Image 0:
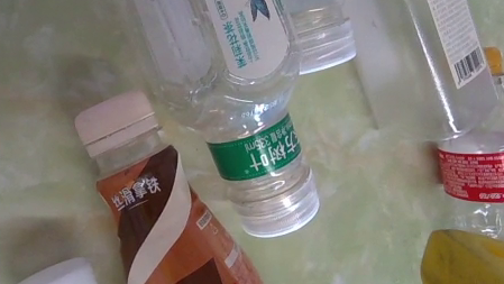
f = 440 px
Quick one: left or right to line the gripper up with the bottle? right
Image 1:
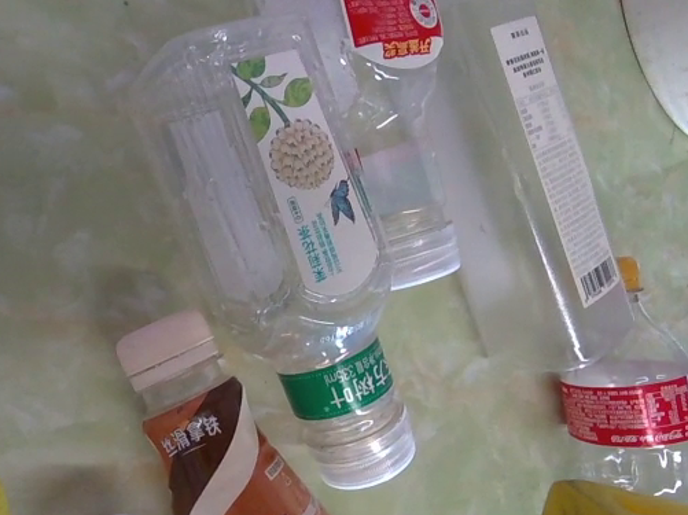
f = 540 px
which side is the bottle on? right
